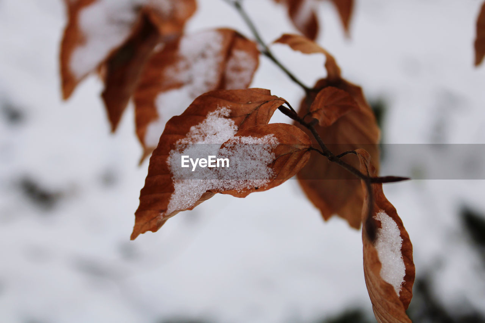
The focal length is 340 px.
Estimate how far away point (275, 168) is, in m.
0.129
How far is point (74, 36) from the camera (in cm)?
19.1
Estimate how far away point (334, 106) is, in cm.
15.0
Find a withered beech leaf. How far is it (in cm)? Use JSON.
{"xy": [197, 129], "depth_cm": 12.8}
